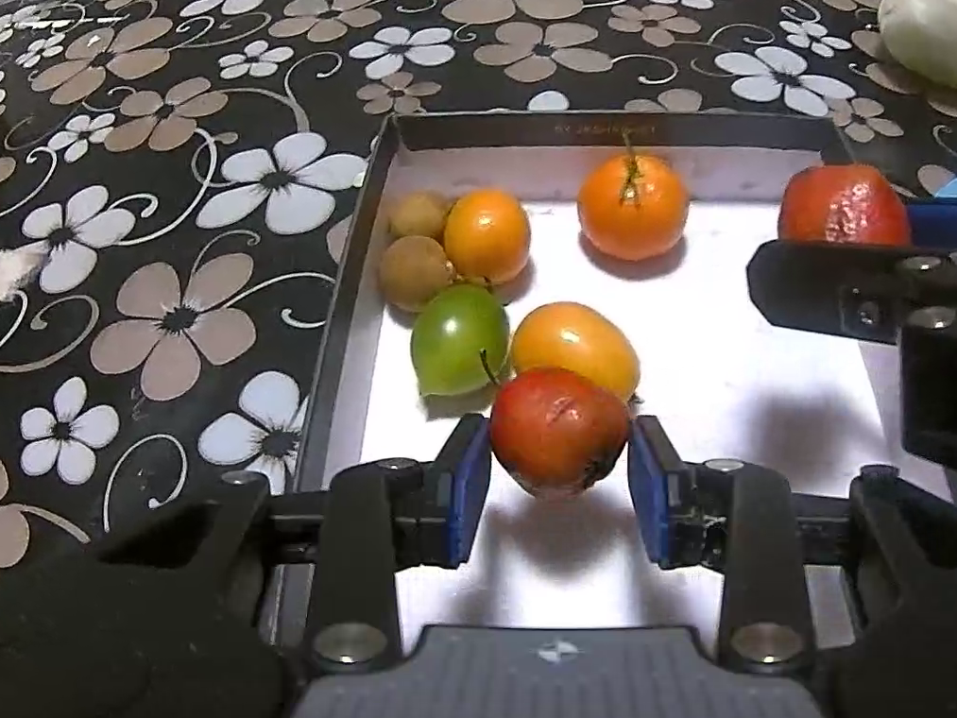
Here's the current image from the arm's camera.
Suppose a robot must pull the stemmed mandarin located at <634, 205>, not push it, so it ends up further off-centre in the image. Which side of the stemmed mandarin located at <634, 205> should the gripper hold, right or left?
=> right
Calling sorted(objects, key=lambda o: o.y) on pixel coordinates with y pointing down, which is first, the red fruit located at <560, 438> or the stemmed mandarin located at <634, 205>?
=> the stemmed mandarin
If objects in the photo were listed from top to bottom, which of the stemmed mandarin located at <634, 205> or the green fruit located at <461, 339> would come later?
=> the green fruit
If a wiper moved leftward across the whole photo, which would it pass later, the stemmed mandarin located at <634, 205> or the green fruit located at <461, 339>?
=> the green fruit
